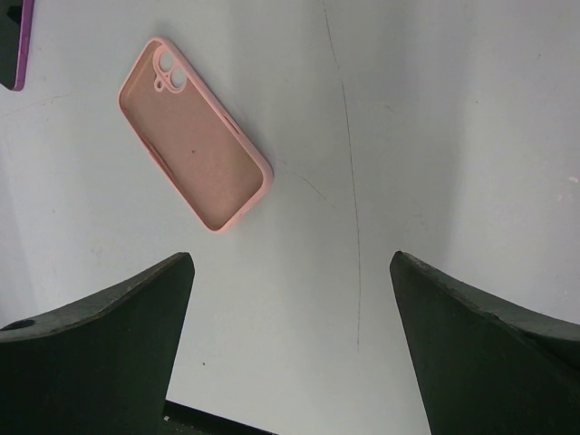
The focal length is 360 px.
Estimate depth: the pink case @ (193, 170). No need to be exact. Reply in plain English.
Depth: 29 centimetres.
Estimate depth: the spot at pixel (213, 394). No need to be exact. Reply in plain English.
Depth: 33 centimetres.
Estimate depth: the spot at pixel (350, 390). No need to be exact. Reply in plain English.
Depth: 27 centimetres.
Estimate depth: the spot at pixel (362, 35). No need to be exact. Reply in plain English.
Depth: 22 centimetres.
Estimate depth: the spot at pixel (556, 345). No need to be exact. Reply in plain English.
Depth: 6 centimetres.
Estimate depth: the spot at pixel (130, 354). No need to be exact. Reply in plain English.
Depth: 9 centimetres.
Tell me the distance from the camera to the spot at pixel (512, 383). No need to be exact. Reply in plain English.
It's about 7 centimetres away.
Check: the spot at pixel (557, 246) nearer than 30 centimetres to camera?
yes
